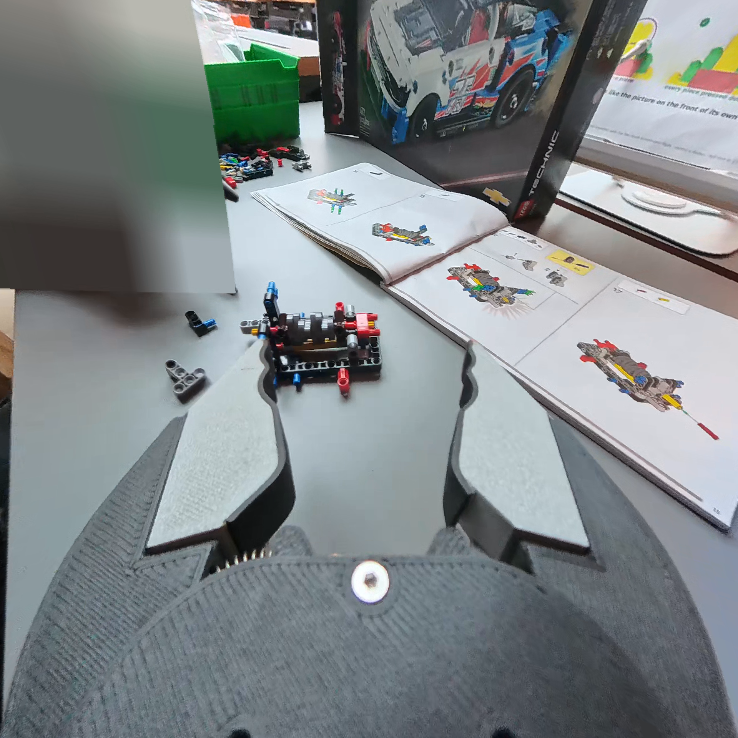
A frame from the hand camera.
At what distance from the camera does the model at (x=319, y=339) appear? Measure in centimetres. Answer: 22.1cm.
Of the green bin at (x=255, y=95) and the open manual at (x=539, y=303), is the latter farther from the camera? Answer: No.
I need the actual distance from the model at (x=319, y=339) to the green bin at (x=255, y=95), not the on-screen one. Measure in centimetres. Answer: 51.1cm.
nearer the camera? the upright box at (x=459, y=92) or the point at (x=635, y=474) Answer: The point at (x=635, y=474).
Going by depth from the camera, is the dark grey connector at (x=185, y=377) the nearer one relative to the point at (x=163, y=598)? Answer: No.
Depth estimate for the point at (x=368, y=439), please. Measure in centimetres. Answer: 19.3cm.
